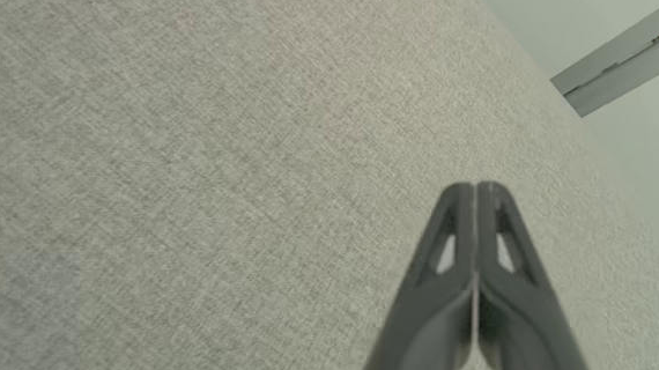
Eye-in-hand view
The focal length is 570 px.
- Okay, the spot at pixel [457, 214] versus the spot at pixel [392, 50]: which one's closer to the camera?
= spot at pixel [457, 214]
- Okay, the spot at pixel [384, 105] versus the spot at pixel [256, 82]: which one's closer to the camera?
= spot at pixel [256, 82]
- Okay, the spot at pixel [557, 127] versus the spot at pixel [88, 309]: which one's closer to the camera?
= spot at pixel [88, 309]
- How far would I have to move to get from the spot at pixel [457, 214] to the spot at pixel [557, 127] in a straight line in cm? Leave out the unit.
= 31.4
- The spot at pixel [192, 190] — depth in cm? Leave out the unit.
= 18.6
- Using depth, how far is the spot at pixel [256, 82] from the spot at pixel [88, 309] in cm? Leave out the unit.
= 9.8
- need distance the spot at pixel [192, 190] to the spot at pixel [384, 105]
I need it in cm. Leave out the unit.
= 10.2
